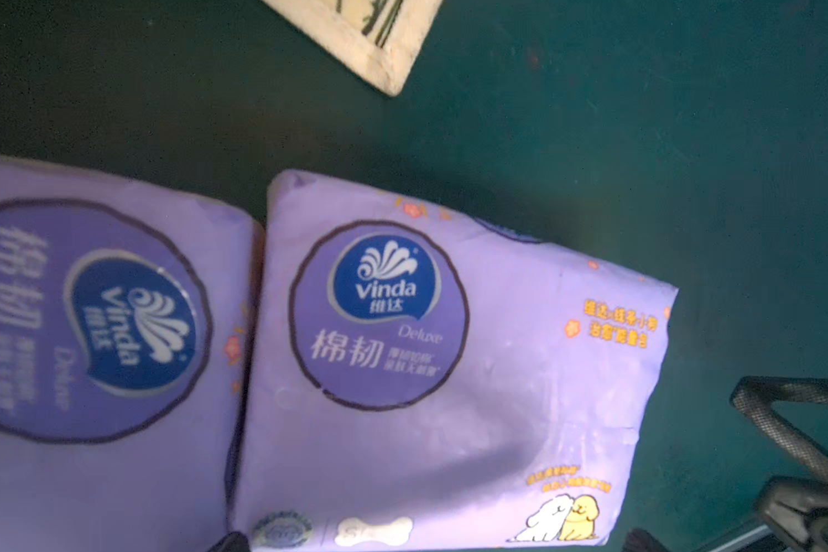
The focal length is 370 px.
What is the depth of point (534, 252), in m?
0.107
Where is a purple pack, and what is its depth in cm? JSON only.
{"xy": [459, 350], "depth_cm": 10.1}
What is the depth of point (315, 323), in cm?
8.9
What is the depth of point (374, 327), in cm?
9.3
